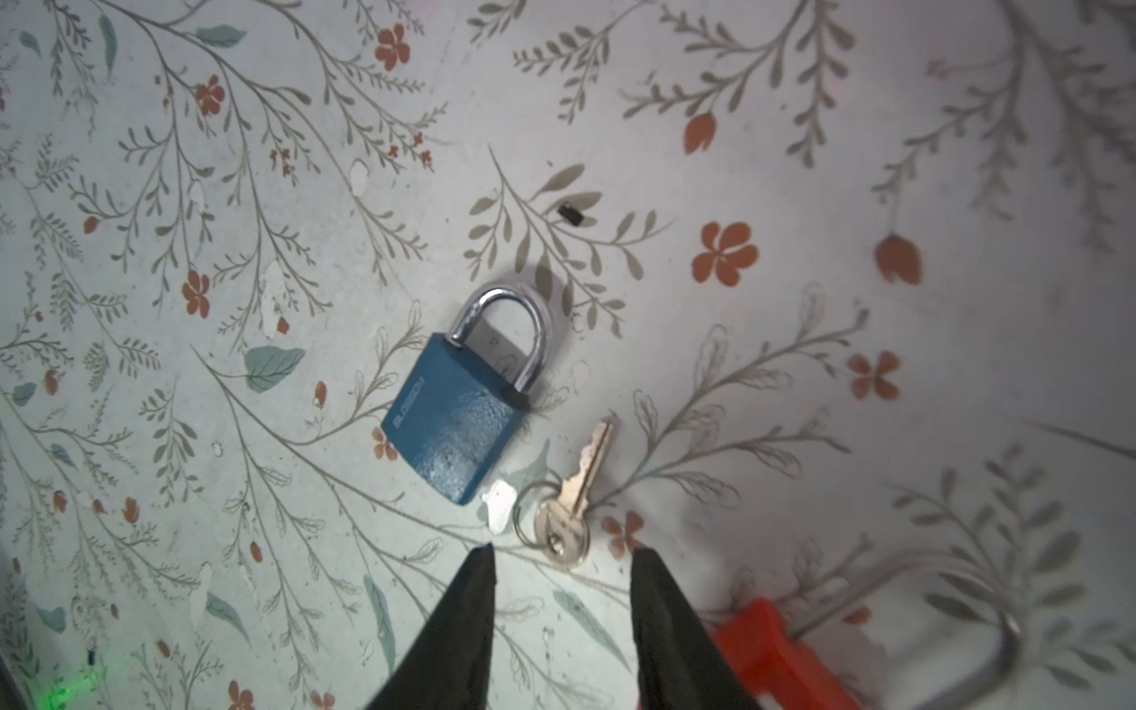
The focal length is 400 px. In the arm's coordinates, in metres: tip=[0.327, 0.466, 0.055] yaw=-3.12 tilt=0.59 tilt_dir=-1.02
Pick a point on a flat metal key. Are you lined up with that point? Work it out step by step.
Flat metal key: pixel (575, 492)
Where the gripper would land: (588, 526)
Gap right in the picture ≈ -0.004 m
Gap up in the picture ≈ 0.009 m
Picture right, in the arm's axes = (cos(yaw), sin(yaw)) = (cos(-3.12), sin(-3.12)) = (-1.000, -0.022)
Picture up, in the arm's axes = (-sin(yaw), cos(yaw)) = (0.022, -1.000)
Move = gap right × picture right + gap up × picture up = -0.004 × (-1.000, -0.022) + 0.009 × (0.022, -1.000) = (0.004, -0.009) m
New position = tip + move = (0.327, 0.466) + (0.004, -0.009) = (0.331, 0.457) m
Distance to move = √(0.004² + (-0.009)²) = 0.010 m
Lined up (within 0.02 m)? 0.010 < 0.02, so yes
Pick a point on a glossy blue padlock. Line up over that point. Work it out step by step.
Glossy blue padlock: pixel (457, 418)
Where the gripper would land: (588, 526)
Gap right in the picture ≈ -0.034 m
Gap up in the picture ≈ 0.031 m
Picture right, in the arm's axes = (cos(yaw), sin(yaw)) = (cos(-3.12), sin(-3.12)) = (-1.000, -0.022)
Picture up, in the arm's axes = (-sin(yaw), cos(yaw)) = (0.022, -1.000)
Move = gap right × picture right + gap up × picture up = -0.034 × (-1.000, -0.022) + 0.031 × (0.022, -1.000) = (0.035, -0.030) m
New position = tip + move = (0.327, 0.466) + (0.035, -0.030) = (0.362, 0.436) m
Distance to move = √(0.035² + (-0.030)²) = 0.046 m
Lined up to begin with (within 0.02 m)? 0.046 ≥ 0.02, so no
